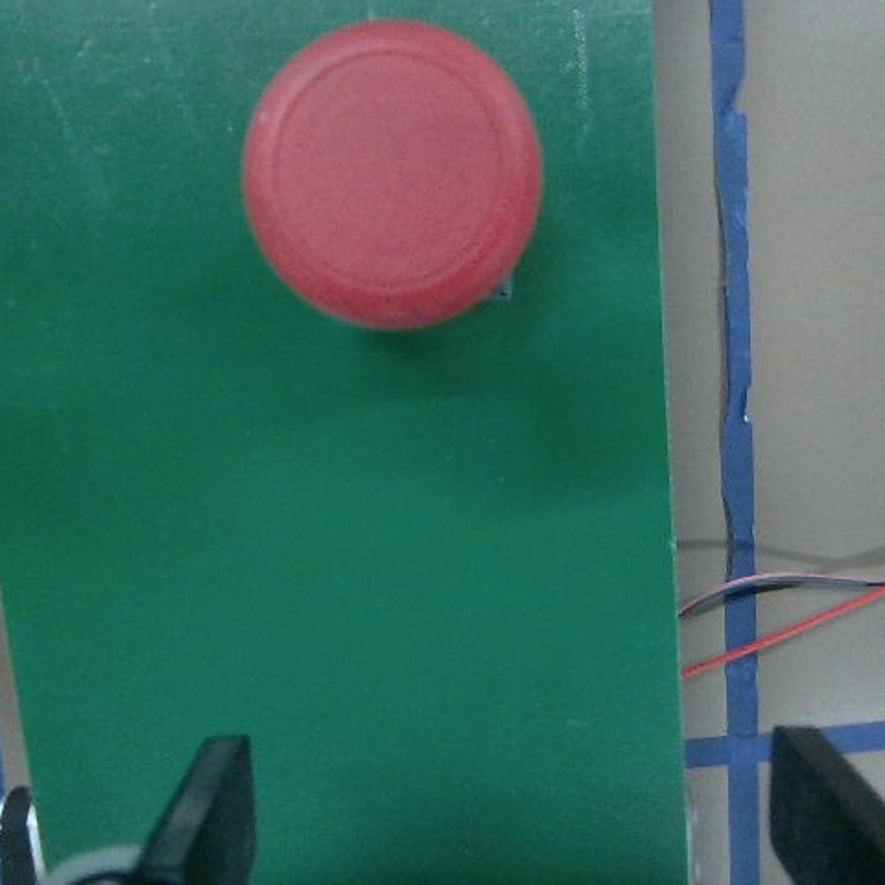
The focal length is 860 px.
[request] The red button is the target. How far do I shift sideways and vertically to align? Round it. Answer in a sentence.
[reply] Go 1 inch to the left and 4 inches up.
